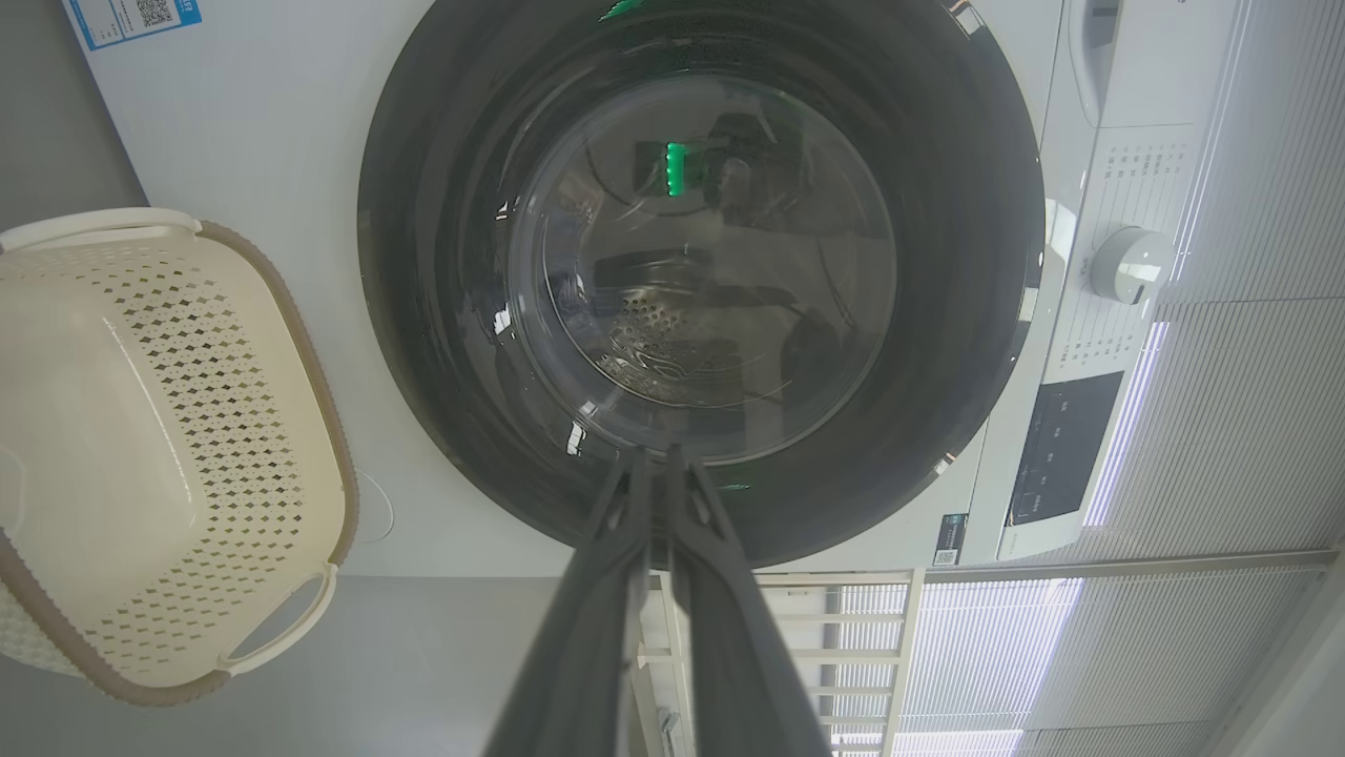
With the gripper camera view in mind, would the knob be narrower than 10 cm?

yes

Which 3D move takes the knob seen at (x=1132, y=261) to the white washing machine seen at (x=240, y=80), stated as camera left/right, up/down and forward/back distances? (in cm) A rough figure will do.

left by 69, up by 12 and back by 5

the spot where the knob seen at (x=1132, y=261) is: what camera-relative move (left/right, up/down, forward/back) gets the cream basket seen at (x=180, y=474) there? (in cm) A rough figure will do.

right by 81, up by 18 and back by 3

